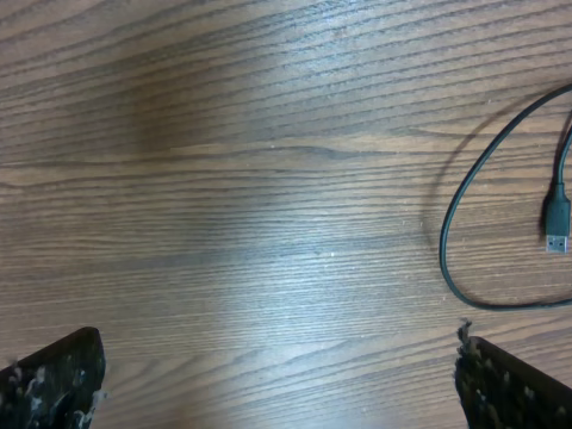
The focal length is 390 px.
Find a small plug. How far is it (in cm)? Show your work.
Pixel: (559, 203)
Edge pixels: (557, 184), (557, 252)
Size in the image = 252 − 184 = 68 px
True size ≈ 4.9 cm
Distance from the camera = focal length × true size / size in the image = 390 × 4.9 / 68 = 28.1 cm
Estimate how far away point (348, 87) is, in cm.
22.8
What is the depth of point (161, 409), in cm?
32.4
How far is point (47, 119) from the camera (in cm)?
22.4
